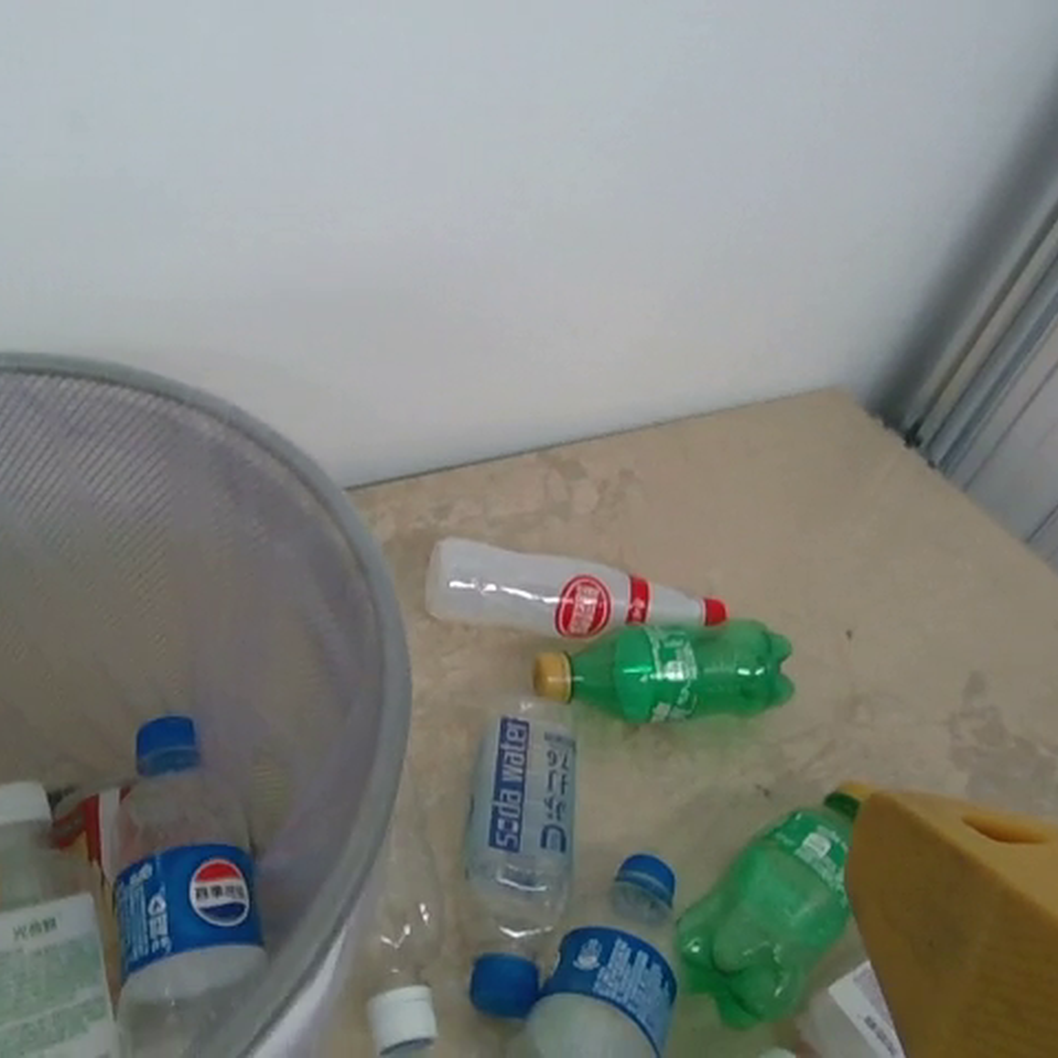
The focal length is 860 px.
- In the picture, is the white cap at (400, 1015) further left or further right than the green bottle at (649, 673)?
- Left
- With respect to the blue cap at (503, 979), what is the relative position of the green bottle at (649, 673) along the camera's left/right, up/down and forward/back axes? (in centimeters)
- 10.0 centimeters right; 12.2 centimeters up; 11.6 centimeters forward
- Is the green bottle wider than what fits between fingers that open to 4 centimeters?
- Yes
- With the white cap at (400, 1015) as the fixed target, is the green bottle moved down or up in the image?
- Down
